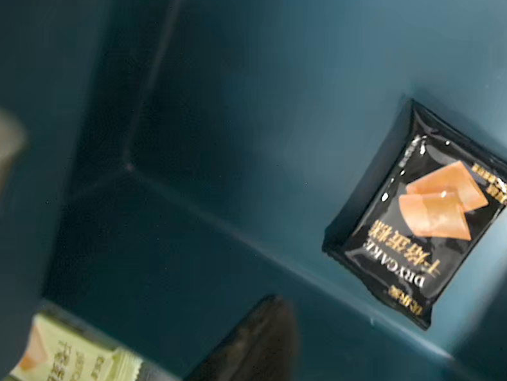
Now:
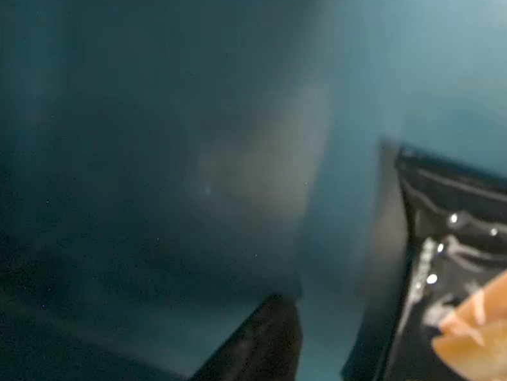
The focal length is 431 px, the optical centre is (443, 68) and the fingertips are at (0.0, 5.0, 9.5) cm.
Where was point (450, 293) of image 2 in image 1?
[415, 174]
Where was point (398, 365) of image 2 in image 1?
[372, 214]
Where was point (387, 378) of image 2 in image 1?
[362, 223]
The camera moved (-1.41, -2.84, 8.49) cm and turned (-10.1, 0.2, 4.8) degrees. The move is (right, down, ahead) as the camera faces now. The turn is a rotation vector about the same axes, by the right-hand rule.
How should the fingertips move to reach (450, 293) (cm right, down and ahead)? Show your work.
Match in image 1: (415, 174)
Lens distortion: small
With the camera's turn undone = (415, 174) rotated by (10.1, -0.2, -4.8) degrees = (420, 98)
Shift in y = 98 − 293 = -195 px
Pixels from centre = 98 − 68 = 30 px
Depth = (focal length × move down − pixels from centre × move ahead) ÷ shift = (431 × (-2.84) − 30 × 8.49) ÷ (-195) = (-1224.04 − 254.7) ÷ (-195) = -1478.74 ÷ (-195) = 7.6 cm
Right of the camera ≈ 0.1 cm
Down from the camera ≈ 3.7 cm
Offset = (right, down, depth) − fingertips = (0.1, 3.7, 7.6) − (0.0, 5.0, 9.5) = (0.1, -1.3, -1.9) cm
Between the fingers? no
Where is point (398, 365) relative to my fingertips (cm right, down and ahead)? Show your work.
Match in image 1: (372, 214)
Lens distortion: small
With the camera's turn undone = (372, 214) rotated by (10.1, -0.2, -4.8) degrees = (382, 139)
Shift in y = 139 − 365 = -226 px
Pixels from centre = 139 − 68 = 71 px
Depth = (focal length × move down − pixels from centre × move ahead) ÷ shift = (431 × (-2.84) − 71 × 8.49) ÷ (-226) = (-1224.04 − 602.79) ÷ (-226) = -1826.83 ÷ (-226) = 8.1 cm
Right of the camera ≈ -0.8 cm
Down from the camera ≈ 5.2 cm
Offset = (right, down, depth) − fingertips = (-0.8, 5.2, 8.1) − (0.0, 5.0, 9.5) = (-0.8, 0.2, -1.4) cm
Between the fingers? yes
